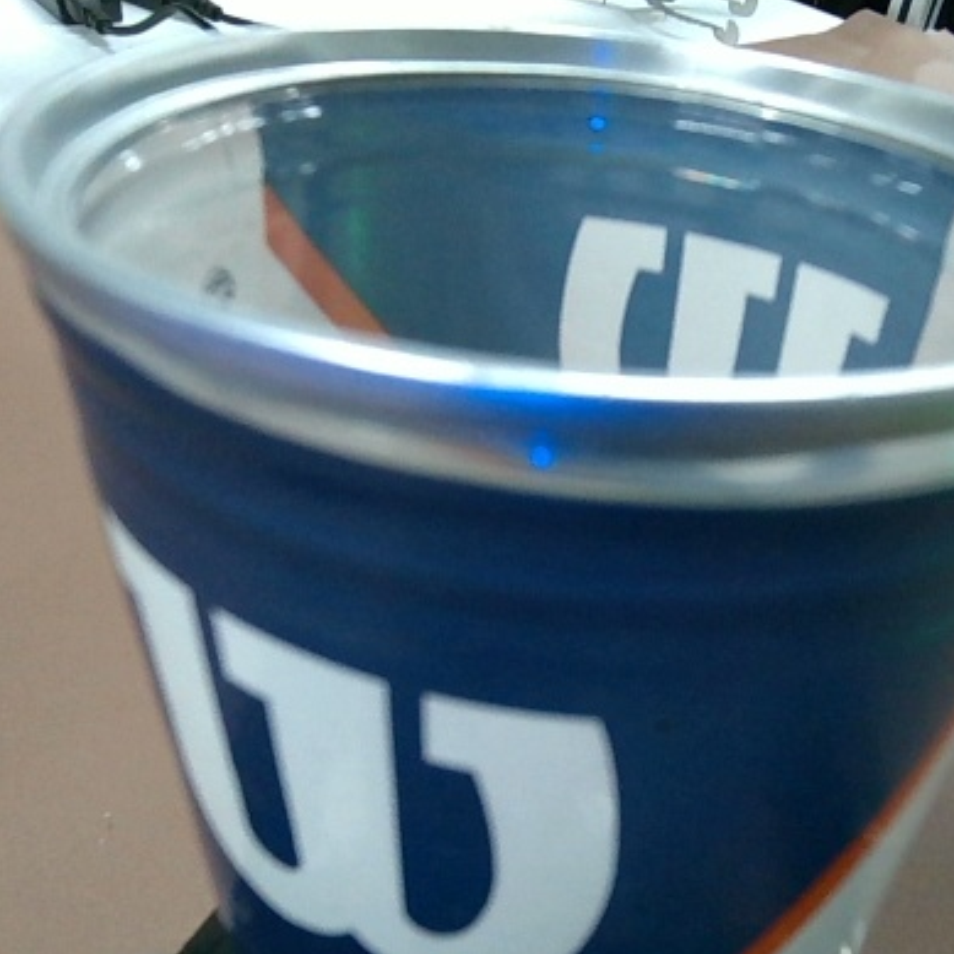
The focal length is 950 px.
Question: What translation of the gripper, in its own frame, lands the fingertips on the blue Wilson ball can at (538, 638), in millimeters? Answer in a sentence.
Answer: I can touch the blue Wilson ball can at (538, 638) with my fingertips by moving 6 mm right, 65 mm up and 85 mm back.

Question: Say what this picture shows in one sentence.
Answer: A close-up of an open, clear-walled can with a dark blue label, a large white W and a silver metal rim, standing on a brownish surface.

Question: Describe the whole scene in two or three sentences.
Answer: An open can with a silver rim fills most of the view, and its dark blue label carries a large white W, with orange and white areas beside the blue. Bright blue spots of light show on the rim and inside the can. Behind it are a brownish surface, a bright white area and some dark cables at the top left.

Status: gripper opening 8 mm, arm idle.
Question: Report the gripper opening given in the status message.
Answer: 8 mm

